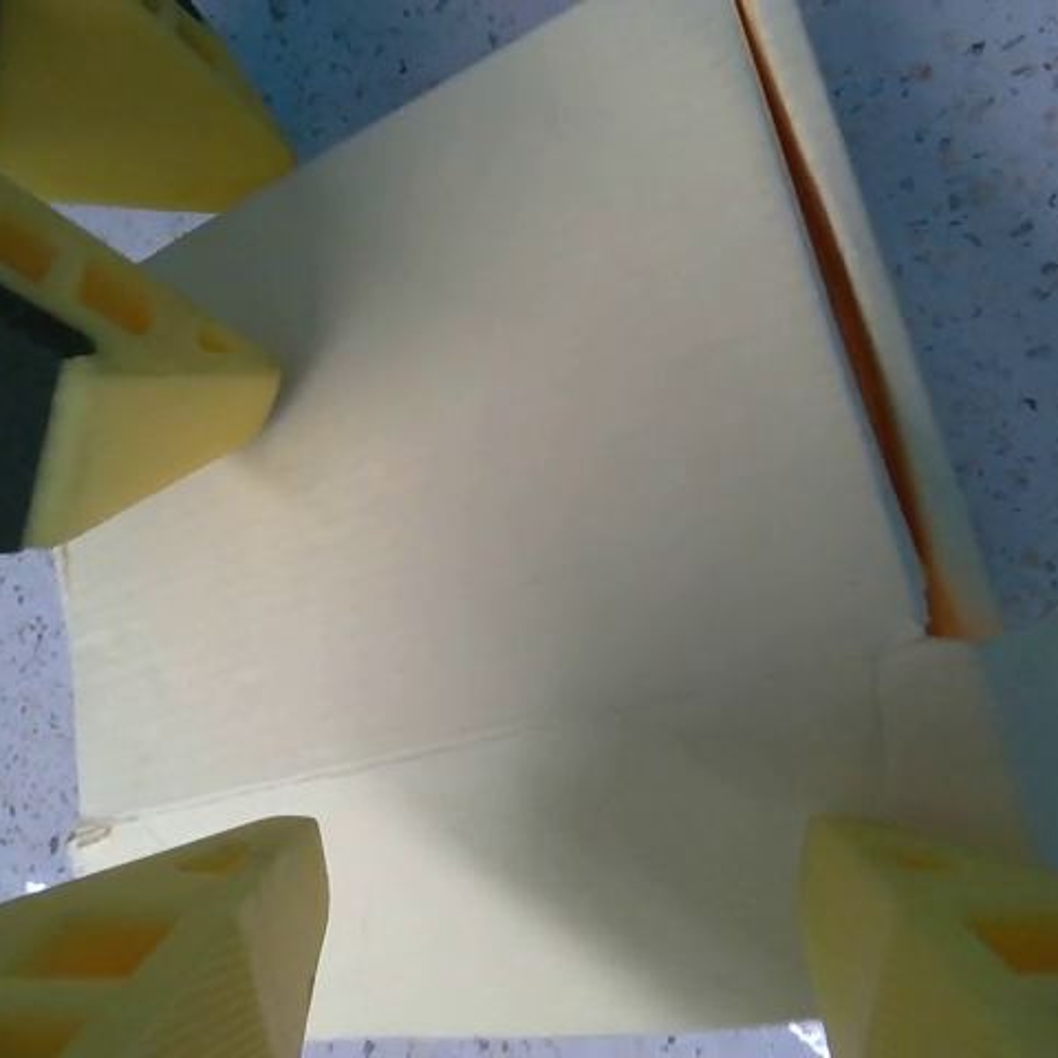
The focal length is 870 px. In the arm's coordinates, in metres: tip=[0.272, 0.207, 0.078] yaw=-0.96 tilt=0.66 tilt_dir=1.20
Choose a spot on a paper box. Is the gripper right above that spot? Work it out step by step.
Paper box: at (547, 605)
Going straight down, the gripper lands at: (612, 822)
Error right in the image ≈ -0.010 m
Error up in the image ≈ 0.027 m
Image right, in the arm's axes = (cos(yaw), sin(yaw)) = (cos(-0.96), sin(-0.96)) = (0.574, -0.819)
Image up, in the arm's axes = (-sin(yaw), cos(yaw)) = (0.819, 0.574)
Move = error right · image right + error up · image up = -0.010 · (0.574, -0.819) + 0.027 · (0.819, 0.574) = (0.016, 0.024) m
New position = tip + move = (0.272, 0.207) + (0.016, 0.024) = (0.288, 0.231) m
Length of the move = √(0.016² + 0.024²) = 0.029 m
Lined up (within 0.02 m)? 0.029 ≥ 0.02, so no
